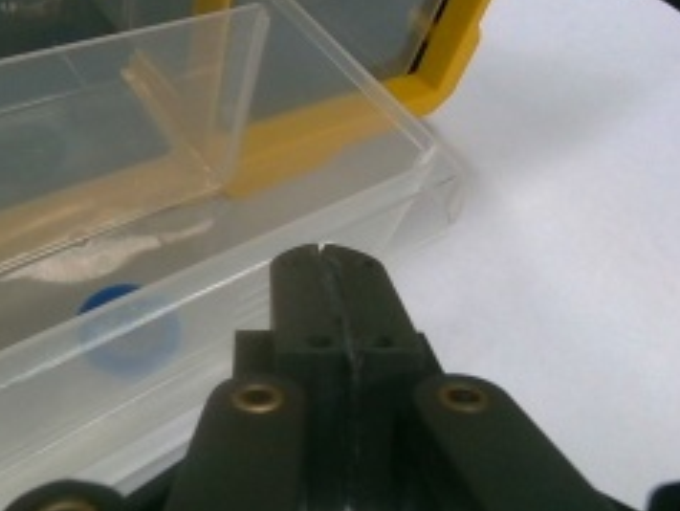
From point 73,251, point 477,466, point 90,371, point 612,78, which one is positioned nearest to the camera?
point 477,466

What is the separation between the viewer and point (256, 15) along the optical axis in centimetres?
18.2

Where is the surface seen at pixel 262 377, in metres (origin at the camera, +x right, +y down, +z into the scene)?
(-0.010, 0.015, 0.076)

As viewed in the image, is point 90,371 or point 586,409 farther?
point 586,409

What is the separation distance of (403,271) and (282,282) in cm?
16.1

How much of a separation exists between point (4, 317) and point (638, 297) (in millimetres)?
256

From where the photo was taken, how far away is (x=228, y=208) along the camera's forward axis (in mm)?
243

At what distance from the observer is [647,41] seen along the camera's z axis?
0.434m

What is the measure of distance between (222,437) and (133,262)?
0.166 m

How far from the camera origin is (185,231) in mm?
232

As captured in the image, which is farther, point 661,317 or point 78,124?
point 661,317

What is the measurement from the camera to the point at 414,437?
0.073m

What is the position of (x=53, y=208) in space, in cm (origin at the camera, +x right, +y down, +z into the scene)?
(-9.2, -1.5, 19.1)

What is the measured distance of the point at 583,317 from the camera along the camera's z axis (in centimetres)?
27.0

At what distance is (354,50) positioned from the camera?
25.7 cm

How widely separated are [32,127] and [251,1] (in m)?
0.072

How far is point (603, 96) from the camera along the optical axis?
37.9 centimetres

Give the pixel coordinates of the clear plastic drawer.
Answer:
(127,216)
